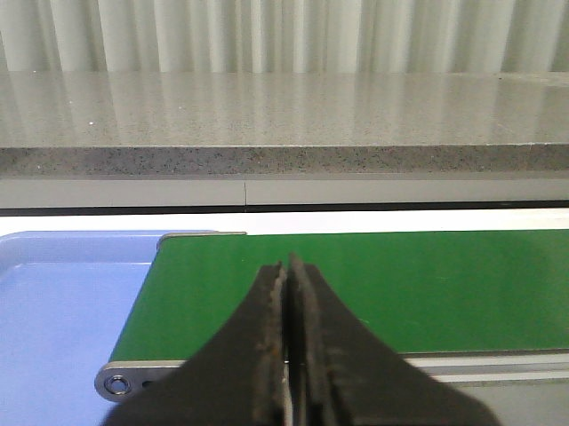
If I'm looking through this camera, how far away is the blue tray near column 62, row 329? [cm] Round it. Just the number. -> 38
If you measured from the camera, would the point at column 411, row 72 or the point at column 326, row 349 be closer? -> point at column 326, row 349
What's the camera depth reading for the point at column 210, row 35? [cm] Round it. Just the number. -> 104
